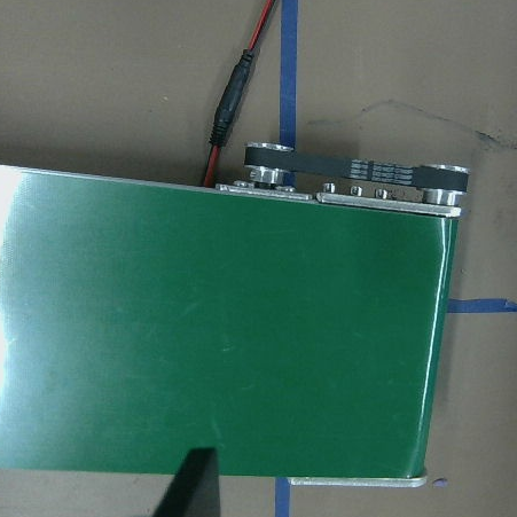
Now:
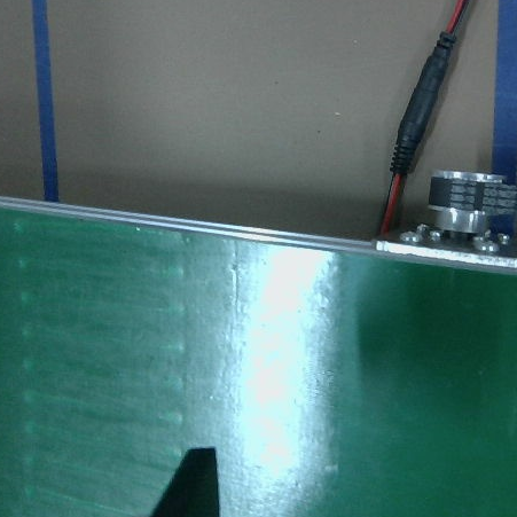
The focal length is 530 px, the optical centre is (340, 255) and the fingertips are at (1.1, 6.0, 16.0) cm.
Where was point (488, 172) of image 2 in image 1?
[283, 145]
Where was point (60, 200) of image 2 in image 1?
out of view
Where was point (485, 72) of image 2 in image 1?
[273, 80]
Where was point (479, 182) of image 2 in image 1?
[278, 151]
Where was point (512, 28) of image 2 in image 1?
[290, 53]
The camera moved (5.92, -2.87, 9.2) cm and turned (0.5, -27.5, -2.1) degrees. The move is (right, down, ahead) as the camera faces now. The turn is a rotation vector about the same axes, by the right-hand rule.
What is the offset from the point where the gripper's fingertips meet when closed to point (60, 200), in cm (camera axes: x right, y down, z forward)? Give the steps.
Same point in image 1: out of view, so can't triangulate
Estimated depth ≈ 29.9 cm
Right of the camera = (x − centre x) × depth ÷ focal length = (60 − 340) × 29.9 ÷ 530 = -15.8 cm
Down from the camera = (y − centre y) × depth ÷ focal length = (200 − 255) × 29.9 ÷ 530 = -3.1 cm
From the fingertips = (right, down, depth) − fingertips = (-15.8, -3.1, 29.9) − (1.1, 6.0, 16.0) = (-16.9, -9.1, 13.9) cm
If I closed now, would that point be between the fingertips? no
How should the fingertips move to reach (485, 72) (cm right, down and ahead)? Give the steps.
Same point in image 1: (273, 80)
Lens distortion: small
With the camera's turn undone = (273, 80) rotated by (-0.5, 27.5, 2.1) degrees = (543, 77)
Shift in x = 543 − 485 = 58 px
Pixels from centre = 543 − 340 = 203 px
Depth = (focal length × move right − pixels from centre × move ahead) ÷ shift = (530 × 5.92 − 203 × 9.2) ÷ 58 = (3137.6 − 1867.6) ÷ 58 = 1270 ÷ 58 = 21.9 cm
Right of the camera = (x − centre x) × depth ÷ focal length = (485 − 340) × 21.9 ÷ 530 = 6.0 cm
Down from the camera = (y − centre y) × depth ÷ focal length = (72 − 255) × 21.9 ÷ 530 = -7.6 cm
From the fingertips = (right, down, depth) − fingertips = (6.0, -7.6, 21.9) − (1.1, 6.0, 16.0) = (4.9, -13.6, 5.9) cm
If I closed now, would that point be between the fingertips? no
